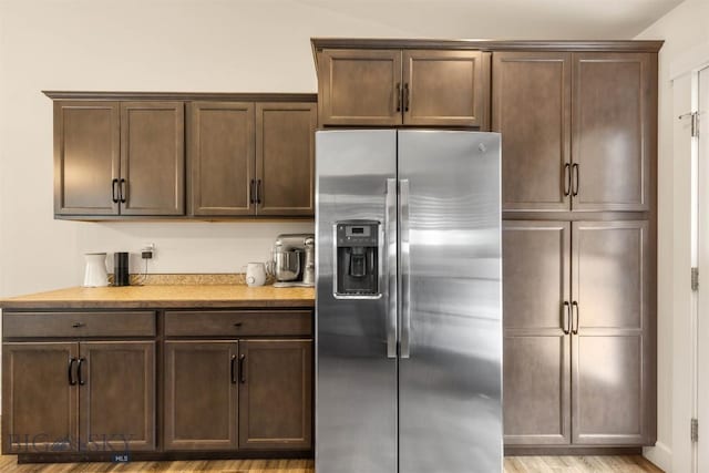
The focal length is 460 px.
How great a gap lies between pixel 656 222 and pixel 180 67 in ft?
10.7

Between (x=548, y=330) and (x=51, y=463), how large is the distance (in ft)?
9.49

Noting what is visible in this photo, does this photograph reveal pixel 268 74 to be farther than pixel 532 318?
Yes

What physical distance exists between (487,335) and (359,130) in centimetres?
122

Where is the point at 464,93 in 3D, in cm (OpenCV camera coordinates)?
(61, -79, 253)

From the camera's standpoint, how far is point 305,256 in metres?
3.14

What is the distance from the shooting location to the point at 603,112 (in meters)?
2.58

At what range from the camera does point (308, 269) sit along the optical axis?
122 inches

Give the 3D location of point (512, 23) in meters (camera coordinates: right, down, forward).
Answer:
(0.99, -1.34, 2.87)

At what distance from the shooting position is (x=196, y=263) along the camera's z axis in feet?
10.8

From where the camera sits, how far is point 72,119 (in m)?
2.95

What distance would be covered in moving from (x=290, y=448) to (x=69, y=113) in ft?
8.20

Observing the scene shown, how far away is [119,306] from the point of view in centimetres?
249

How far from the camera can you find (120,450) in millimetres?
2502

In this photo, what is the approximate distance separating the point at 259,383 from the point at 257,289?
0.65 metres

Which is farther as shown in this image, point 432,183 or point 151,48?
point 151,48

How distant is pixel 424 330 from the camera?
2.29m

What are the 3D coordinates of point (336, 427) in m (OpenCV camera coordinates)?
(-0.09, 0.95, 2.29)

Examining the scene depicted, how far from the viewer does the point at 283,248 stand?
10.2ft

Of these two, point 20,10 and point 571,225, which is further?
point 20,10

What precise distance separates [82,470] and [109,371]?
555 millimetres
